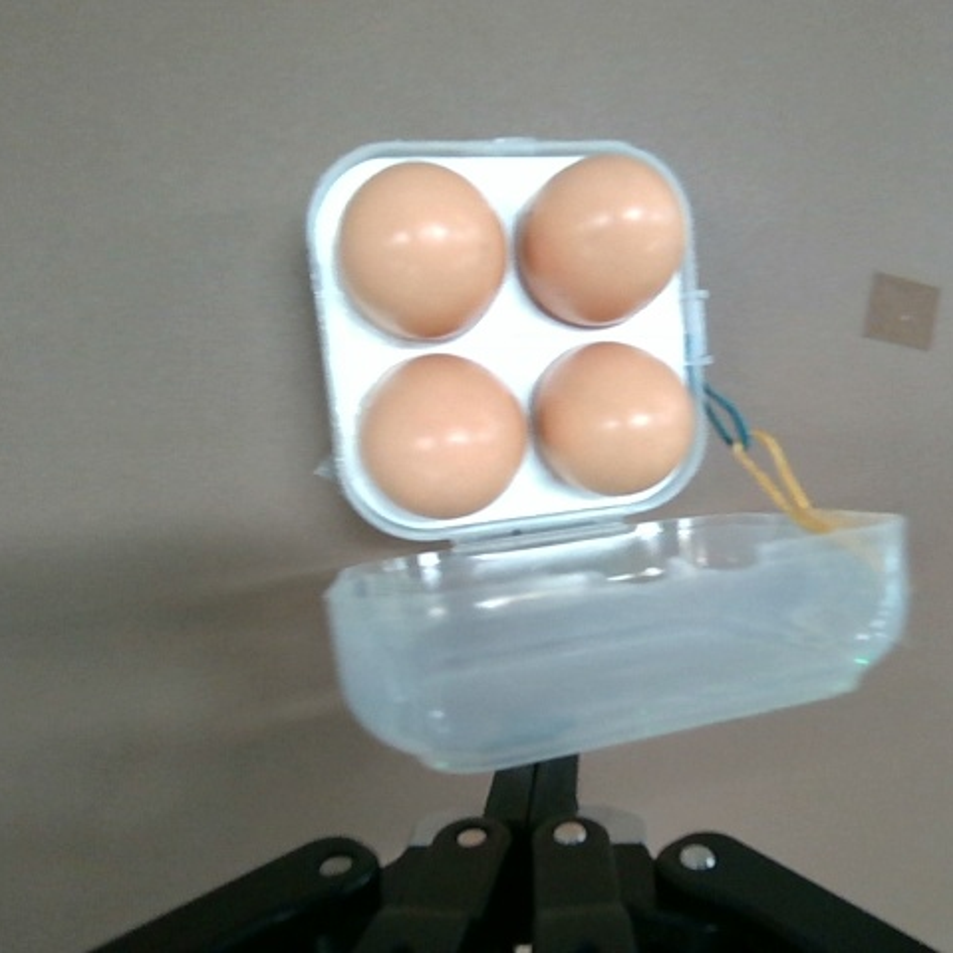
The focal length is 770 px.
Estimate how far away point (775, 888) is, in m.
0.10
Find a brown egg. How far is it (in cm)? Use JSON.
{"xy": [421, 257], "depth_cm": 17.5}
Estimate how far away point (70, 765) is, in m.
0.21
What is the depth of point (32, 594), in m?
0.21
